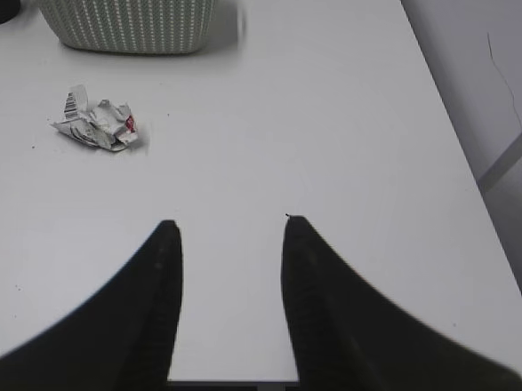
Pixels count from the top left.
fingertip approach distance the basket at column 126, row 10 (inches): 14.8
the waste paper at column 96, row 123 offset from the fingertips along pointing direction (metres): 0.290
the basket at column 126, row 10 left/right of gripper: left
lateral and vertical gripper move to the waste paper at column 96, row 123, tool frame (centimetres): left by 12.4; down by 6.4
